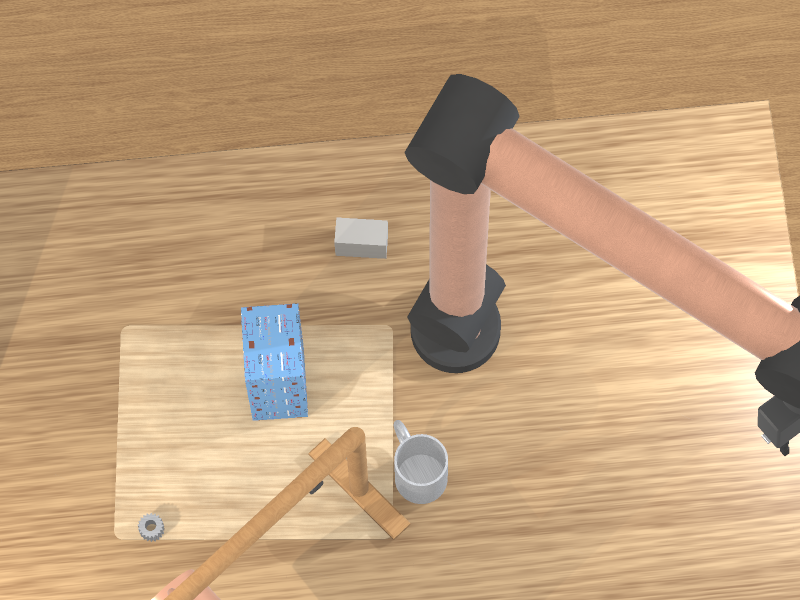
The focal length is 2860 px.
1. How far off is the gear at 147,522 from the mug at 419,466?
0.36 m or so.
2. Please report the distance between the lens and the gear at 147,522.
That's 3.69 m.
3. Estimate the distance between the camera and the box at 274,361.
It's roughly 3.59 m from the lens.
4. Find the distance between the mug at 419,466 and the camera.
Maybe 3.72 m.
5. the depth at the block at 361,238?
I'd estimate 3.78 m.
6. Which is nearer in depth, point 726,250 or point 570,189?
It looks like point 570,189 is nearer.
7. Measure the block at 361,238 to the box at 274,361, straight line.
It comes to 0.27 m.
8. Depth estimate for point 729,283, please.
Estimated at 3.15 m.
